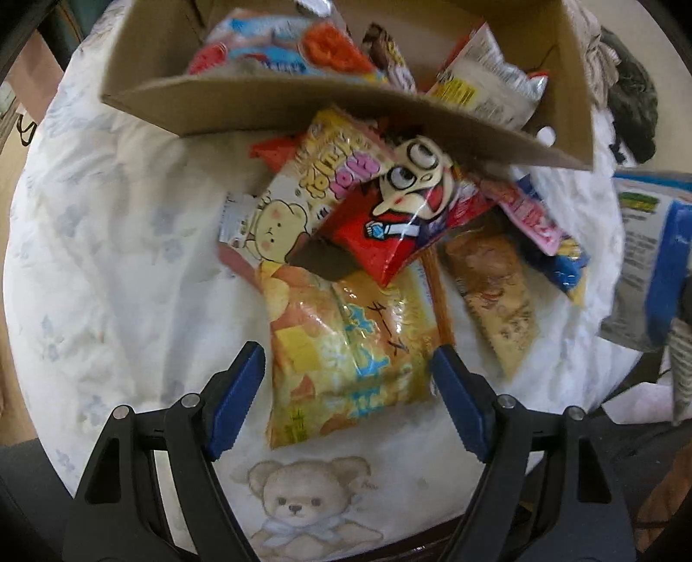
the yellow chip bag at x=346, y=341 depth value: 97 mm
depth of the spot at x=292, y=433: 96 mm
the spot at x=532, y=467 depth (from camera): 155 mm
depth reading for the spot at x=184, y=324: 119 mm
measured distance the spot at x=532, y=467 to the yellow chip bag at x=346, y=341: 240 mm
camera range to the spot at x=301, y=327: 95 mm
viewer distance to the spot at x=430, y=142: 100 mm
